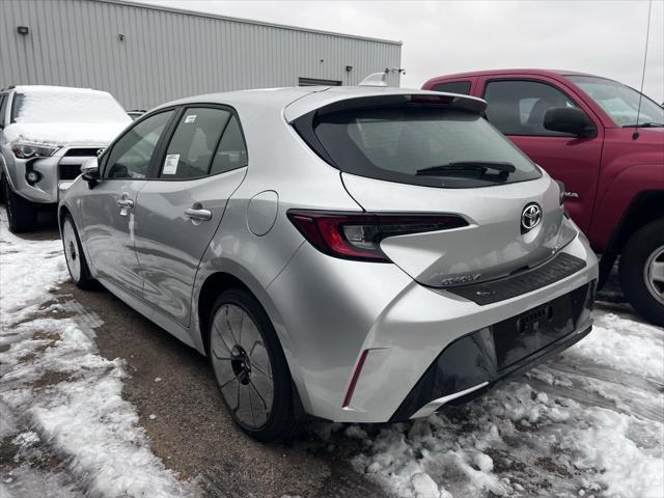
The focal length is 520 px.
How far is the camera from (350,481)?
2.15 m

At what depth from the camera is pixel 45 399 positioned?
2.75 meters

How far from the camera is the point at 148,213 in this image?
9.60ft

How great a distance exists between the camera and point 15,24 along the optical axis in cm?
1352

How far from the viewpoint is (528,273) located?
225 cm

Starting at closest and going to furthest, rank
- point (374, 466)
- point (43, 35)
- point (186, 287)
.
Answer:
point (374, 466), point (186, 287), point (43, 35)

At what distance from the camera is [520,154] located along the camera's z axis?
270 centimetres

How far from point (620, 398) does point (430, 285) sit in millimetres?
1624

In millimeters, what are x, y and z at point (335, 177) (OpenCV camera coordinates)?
(14, -271, 1962)

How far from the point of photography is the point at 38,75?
554 inches

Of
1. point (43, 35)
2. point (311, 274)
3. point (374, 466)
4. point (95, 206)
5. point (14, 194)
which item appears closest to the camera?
point (311, 274)

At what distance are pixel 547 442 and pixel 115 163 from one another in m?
3.17

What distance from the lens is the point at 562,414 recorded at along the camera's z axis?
260cm

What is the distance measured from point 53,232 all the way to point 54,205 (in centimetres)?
39

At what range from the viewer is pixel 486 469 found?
7.16ft

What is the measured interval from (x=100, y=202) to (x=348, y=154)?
7.64 ft

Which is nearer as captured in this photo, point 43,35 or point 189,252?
point 189,252

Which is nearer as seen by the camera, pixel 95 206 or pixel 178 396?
pixel 178 396

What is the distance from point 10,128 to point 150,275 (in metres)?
5.50

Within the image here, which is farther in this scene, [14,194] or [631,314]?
[14,194]

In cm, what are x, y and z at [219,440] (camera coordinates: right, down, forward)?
(-53, 90, 243)

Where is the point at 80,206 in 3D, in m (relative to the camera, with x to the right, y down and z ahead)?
(-1.97, -0.33, 4.04)

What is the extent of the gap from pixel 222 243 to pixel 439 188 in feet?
3.18
